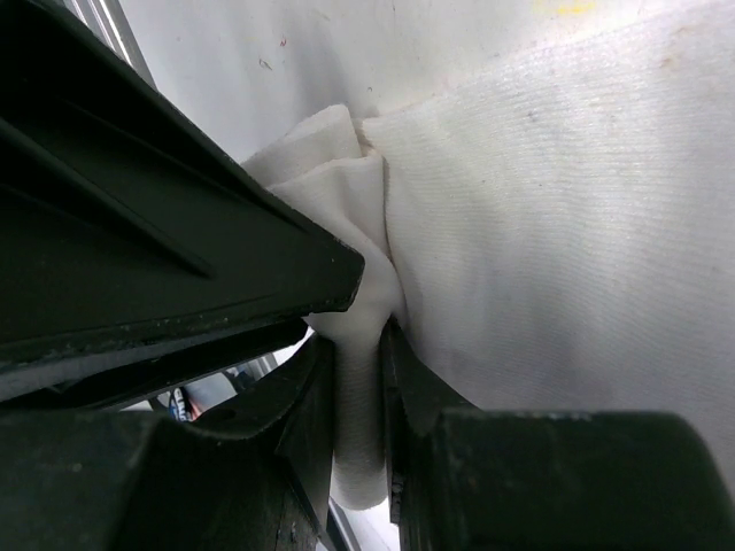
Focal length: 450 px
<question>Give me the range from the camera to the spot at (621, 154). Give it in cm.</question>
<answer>It's roughly 7.5 centimeters from the lens.</answer>
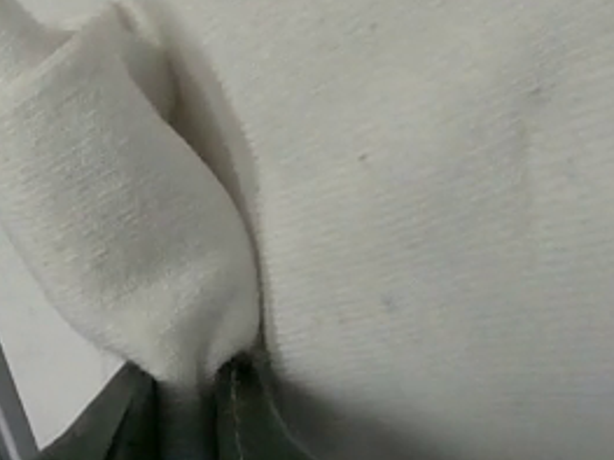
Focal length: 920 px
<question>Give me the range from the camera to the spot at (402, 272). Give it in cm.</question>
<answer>It's roughly 12.0 centimeters from the lens.</answer>
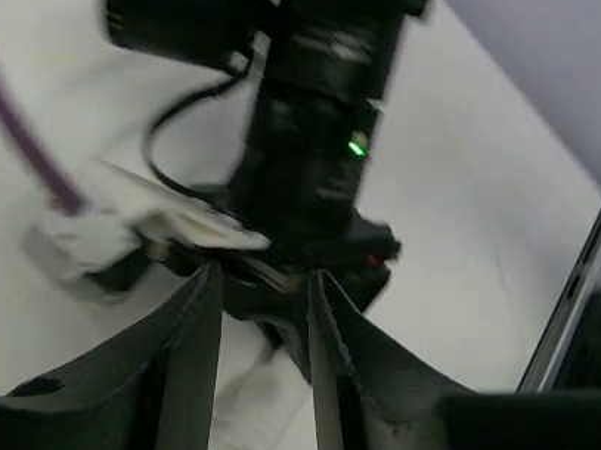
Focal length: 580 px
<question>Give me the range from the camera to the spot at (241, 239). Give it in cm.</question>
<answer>It's roughly 21.9 centimeters from the lens.</answer>
